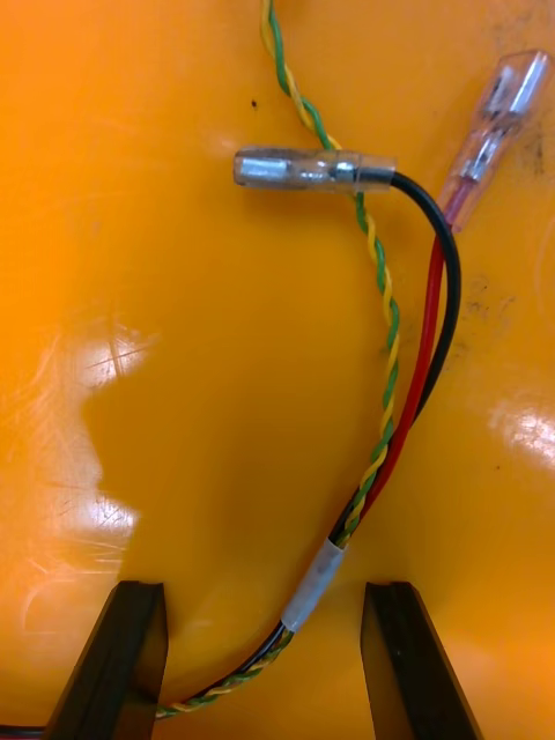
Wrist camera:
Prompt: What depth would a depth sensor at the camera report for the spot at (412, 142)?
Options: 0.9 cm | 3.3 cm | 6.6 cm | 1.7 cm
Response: 6.6 cm

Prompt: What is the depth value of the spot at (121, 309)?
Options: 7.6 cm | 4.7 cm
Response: 7.6 cm

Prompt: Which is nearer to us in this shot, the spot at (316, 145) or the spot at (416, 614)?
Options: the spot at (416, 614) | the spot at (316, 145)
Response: the spot at (316, 145)

